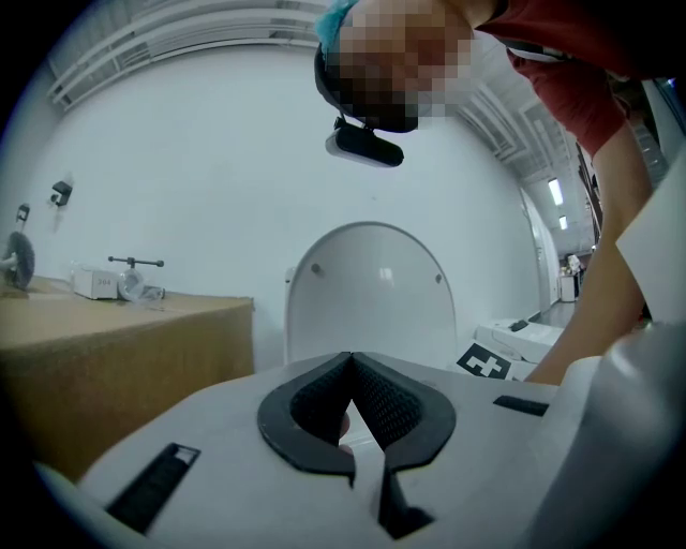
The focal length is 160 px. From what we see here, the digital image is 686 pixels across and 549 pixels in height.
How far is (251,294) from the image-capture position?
40.5cm

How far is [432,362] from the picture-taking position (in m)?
0.286

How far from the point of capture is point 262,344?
39.4 centimetres

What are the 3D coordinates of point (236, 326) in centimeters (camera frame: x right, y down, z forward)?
(-20.5, 10.0, 26.1)

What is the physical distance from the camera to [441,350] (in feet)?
0.981

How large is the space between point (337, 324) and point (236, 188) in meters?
0.511

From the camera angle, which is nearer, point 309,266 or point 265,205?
point 309,266

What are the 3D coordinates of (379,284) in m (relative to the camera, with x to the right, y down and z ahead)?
(0.062, 0.021, 0.290)

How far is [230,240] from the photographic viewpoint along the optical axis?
0.401 metres

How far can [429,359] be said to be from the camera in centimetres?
28.6

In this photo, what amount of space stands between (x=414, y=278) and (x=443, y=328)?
0.132m

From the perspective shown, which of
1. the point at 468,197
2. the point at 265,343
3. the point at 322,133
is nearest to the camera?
the point at 265,343

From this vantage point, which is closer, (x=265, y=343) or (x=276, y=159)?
(x=265, y=343)

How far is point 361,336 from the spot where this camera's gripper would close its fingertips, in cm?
15.7

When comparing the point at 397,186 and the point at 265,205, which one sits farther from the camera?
the point at 397,186

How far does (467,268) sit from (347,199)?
704 mm

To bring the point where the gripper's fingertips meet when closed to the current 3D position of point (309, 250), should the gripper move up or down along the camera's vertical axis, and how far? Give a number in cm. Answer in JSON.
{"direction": "up", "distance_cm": 9.0}

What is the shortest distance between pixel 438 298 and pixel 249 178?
64.3cm

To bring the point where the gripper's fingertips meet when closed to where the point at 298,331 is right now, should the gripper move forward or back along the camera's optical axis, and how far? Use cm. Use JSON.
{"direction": "forward", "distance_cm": 11.2}

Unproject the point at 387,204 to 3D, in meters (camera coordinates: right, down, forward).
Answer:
(0.164, -0.274, 0.603)

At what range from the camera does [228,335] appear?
0.223 metres

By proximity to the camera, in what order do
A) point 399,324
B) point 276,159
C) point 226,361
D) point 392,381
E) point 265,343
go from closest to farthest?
1. point 392,381
2. point 226,361
3. point 399,324
4. point 265,343
5. point 276,159

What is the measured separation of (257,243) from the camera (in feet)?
1.401

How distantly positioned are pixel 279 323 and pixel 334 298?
25.5cm

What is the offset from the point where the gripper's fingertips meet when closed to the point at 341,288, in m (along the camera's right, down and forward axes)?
(-0.015, -0.028, 0.152)

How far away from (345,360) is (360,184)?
2.037ft

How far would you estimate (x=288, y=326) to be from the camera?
0.218 metres
